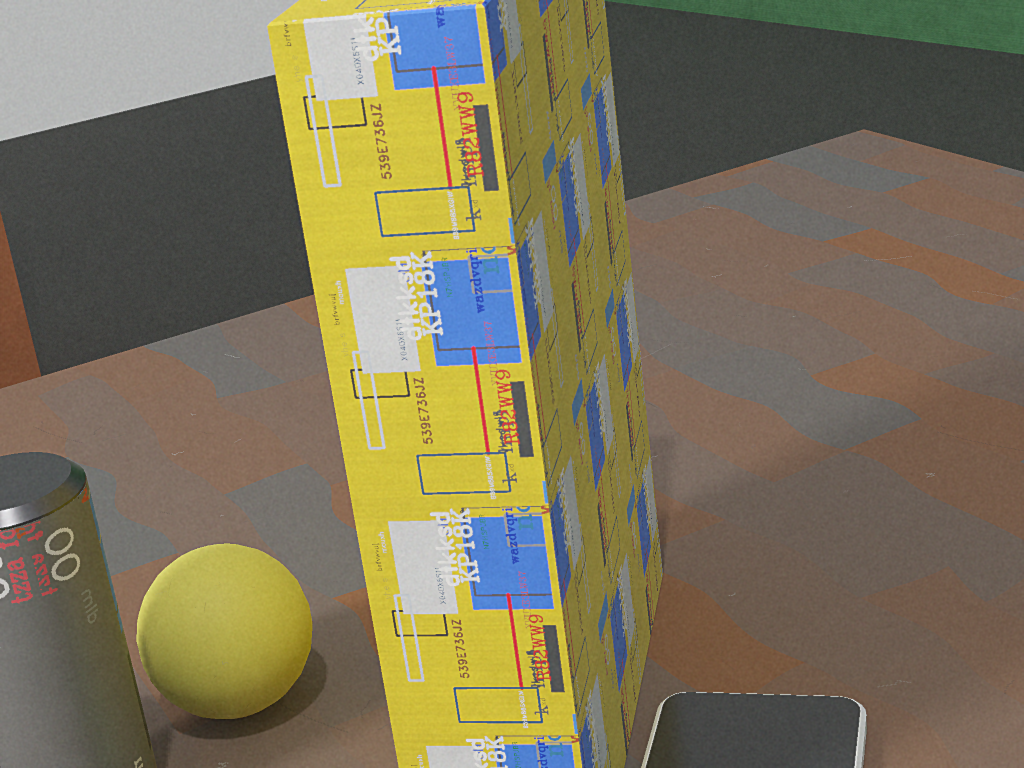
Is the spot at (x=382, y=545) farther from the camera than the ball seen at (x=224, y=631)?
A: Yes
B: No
B
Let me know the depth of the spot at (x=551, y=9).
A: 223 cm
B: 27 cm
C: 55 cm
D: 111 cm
C
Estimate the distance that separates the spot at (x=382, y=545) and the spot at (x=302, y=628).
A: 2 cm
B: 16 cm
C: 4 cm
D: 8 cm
B
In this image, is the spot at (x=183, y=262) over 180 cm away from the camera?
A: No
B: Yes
B
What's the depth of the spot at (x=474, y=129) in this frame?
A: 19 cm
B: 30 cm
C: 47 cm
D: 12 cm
C
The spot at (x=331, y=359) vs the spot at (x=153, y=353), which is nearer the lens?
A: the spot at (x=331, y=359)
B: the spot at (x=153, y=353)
A
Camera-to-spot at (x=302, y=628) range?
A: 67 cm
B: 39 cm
A
